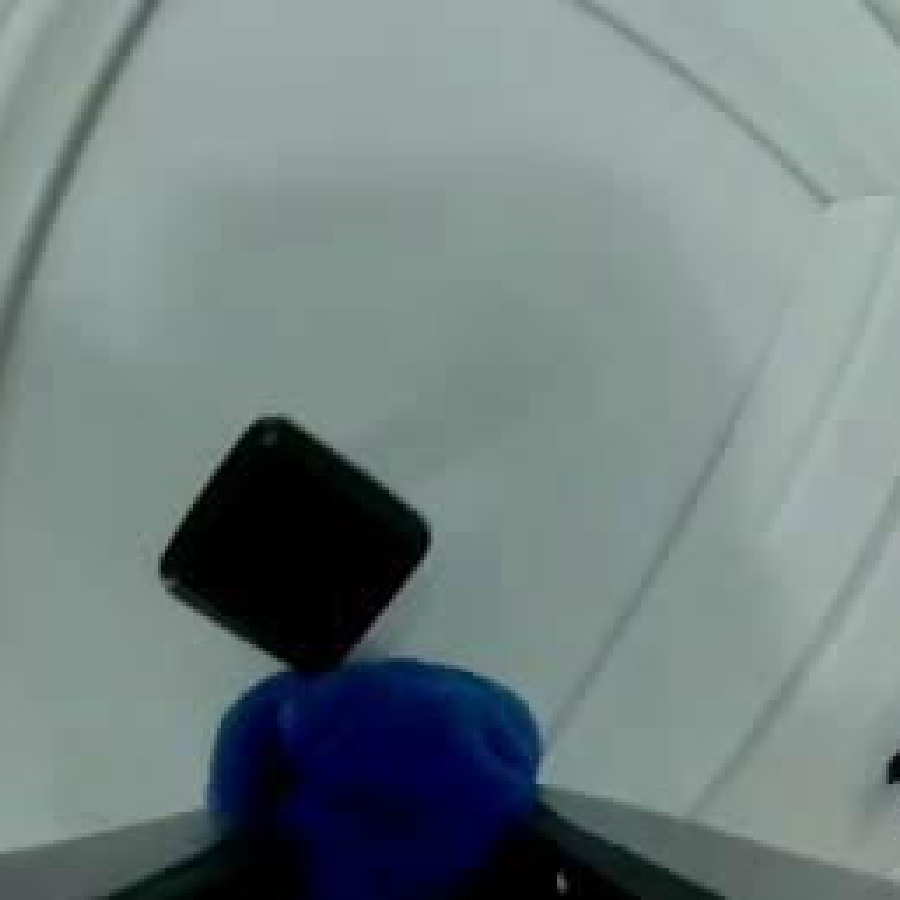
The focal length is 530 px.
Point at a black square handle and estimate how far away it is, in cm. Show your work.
Position in the image: (295, 537)
Endpoints: (205, 489), (380, 612)
Span in pixels = √((380 - 205)² + (612 - 489)²) = 214 px
Real span ≈ 3.0 cm
Distance from the camera = focal length × real span / span in pixels = 530 × 3.0 / 214 = 7.4 cm
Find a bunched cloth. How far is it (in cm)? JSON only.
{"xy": [369, 789], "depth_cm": 8.5}
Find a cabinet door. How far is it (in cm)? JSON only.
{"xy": [421, 201], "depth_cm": 7.4}
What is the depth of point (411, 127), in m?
0.070
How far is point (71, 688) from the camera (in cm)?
9.2
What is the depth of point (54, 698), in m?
0.092
